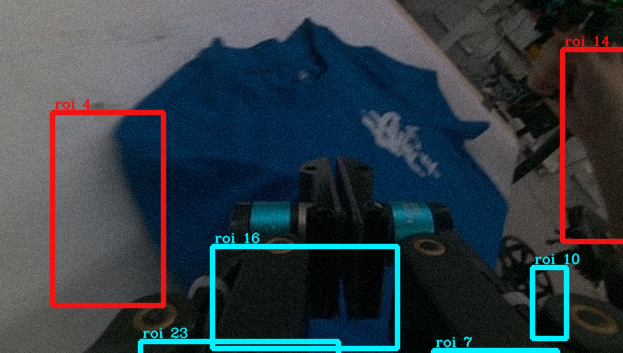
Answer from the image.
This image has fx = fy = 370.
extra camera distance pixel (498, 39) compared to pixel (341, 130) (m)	3.096
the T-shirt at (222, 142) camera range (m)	0.213
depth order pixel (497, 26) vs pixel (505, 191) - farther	pixel (497, 26)
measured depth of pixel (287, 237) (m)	0.078
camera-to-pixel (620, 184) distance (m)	0.389
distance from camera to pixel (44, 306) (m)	0.128
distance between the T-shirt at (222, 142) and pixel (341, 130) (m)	0.110
